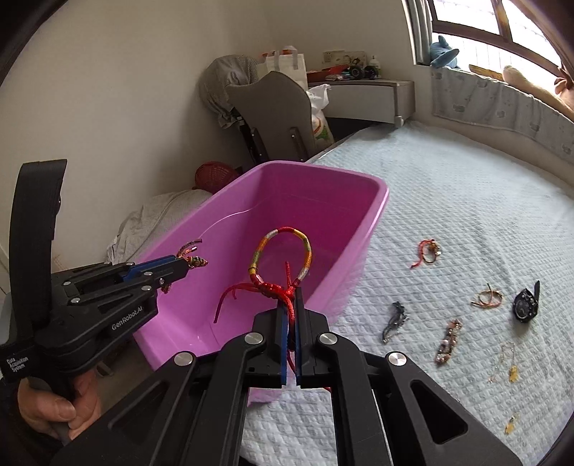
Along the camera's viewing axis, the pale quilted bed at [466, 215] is 44 centimeters out.
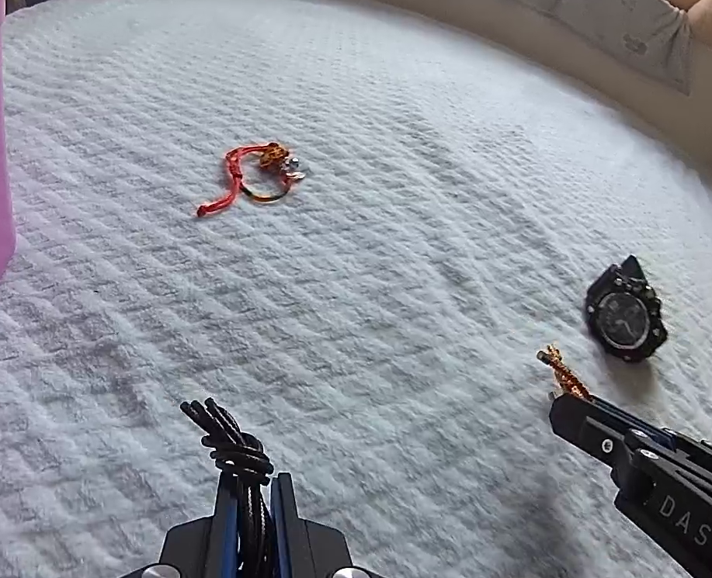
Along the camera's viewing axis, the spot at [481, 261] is 31 centimeters out.
